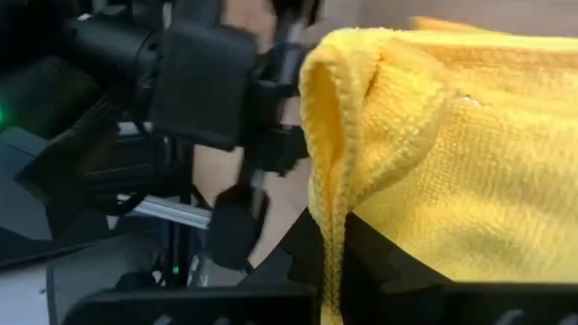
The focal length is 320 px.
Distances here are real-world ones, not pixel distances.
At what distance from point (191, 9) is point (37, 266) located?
244.8 cm

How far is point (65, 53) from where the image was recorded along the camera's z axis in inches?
5.46

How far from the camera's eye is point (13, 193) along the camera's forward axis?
0.137 meters

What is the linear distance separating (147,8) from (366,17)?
130mm

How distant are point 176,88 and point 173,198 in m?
0.394

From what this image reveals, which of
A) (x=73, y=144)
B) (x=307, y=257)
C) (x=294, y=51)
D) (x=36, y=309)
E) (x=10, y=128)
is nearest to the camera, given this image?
(x=307, y=257)

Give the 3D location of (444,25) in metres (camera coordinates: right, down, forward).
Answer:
(0.081, -0.071, 0.165)

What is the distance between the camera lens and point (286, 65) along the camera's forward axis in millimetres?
163

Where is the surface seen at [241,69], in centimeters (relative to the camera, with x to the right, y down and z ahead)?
(-2.0, -3.9, 13.6)

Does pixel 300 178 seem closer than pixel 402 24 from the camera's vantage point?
No

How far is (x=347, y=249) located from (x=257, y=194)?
0.101 m

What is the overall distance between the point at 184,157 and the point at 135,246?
170.1 cm

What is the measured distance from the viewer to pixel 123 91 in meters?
0.157

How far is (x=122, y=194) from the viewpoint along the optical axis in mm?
461

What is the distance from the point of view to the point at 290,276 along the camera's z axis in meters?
0.061

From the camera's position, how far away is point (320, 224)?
8.7 centimetres

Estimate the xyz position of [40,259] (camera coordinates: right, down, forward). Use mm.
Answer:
(-1528, 597, 1990)

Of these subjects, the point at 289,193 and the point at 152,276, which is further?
the point at 152,276

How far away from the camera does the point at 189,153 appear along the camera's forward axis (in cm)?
49.2

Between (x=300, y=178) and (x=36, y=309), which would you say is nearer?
(x=300, y=178)

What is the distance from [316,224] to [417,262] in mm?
30

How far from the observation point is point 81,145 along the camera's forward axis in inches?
5.87

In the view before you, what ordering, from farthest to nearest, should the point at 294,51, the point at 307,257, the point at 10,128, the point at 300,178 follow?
the point at 300,178
the point at 294,51
the point at 10,128
the point at 307,257
